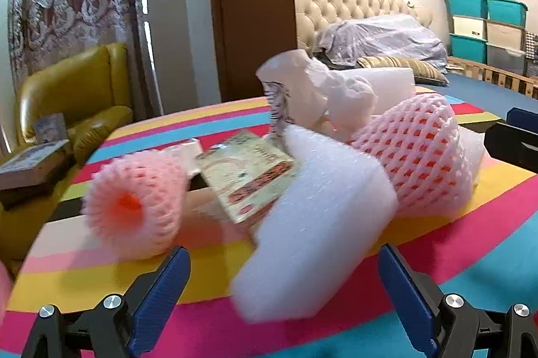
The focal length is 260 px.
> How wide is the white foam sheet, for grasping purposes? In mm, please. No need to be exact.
51 millimeters
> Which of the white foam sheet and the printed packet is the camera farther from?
the printed packet
